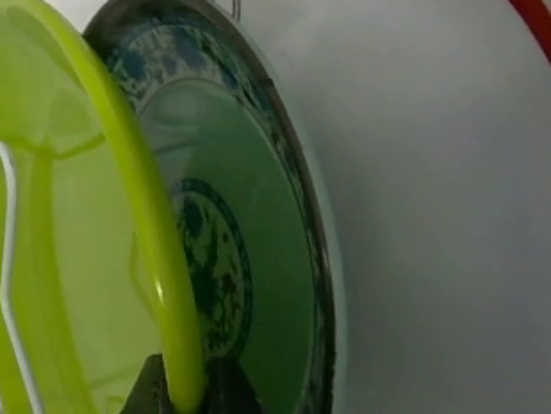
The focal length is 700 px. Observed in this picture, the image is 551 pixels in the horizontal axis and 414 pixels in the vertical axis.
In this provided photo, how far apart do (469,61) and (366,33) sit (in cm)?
2.9

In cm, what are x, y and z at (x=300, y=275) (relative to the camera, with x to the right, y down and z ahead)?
(0.5, 1.5, 14.8)

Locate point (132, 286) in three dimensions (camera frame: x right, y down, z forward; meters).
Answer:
(-0.036, 0.020, 0.173)

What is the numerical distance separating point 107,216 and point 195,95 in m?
0.038

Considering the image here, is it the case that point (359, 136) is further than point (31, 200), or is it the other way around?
point (31, 200)

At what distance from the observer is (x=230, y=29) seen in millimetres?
146

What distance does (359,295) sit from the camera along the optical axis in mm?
157

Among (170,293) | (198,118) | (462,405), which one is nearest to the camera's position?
(170,293)

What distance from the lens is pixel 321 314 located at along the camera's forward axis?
136 millimetres

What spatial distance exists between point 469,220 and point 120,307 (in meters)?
0.092

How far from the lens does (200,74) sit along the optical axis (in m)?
0.172

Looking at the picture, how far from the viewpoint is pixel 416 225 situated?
0.144 meters

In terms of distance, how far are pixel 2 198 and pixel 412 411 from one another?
0.463 feet

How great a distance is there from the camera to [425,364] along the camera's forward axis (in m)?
0.143

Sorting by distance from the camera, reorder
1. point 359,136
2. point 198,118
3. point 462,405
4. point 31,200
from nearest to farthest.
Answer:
point 462,405 < point 359,136 < point 198,118 < point 31,200

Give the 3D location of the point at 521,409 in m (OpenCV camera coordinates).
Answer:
(0.043, 0.035, 0.124)

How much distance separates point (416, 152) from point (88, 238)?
92mm

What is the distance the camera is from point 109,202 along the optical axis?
0.175 meters

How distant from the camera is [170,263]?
0.116 metres

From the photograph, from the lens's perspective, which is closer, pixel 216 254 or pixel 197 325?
pixel 197 325

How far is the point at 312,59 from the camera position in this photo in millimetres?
168

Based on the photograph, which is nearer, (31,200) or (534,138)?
(534,138)
